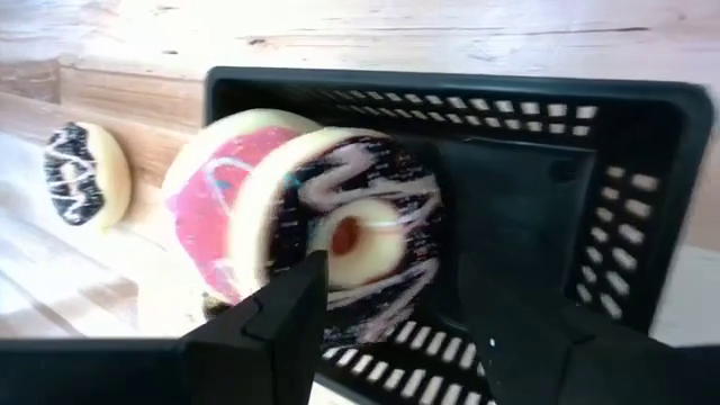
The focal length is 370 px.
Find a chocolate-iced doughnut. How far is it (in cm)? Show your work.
Pixel: (86, 168)
Edge pixels: (87, 124), (87, 223)
Apparent span = 223 - 124 = 99 px
Real span ~ 7.3 cm
Distance from the camera = focal length * real span / apparent span = 370 * 7.3 / 99 = 27.3 cm
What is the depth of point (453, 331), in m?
0.161
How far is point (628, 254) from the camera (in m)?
0.096
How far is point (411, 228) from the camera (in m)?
0.133
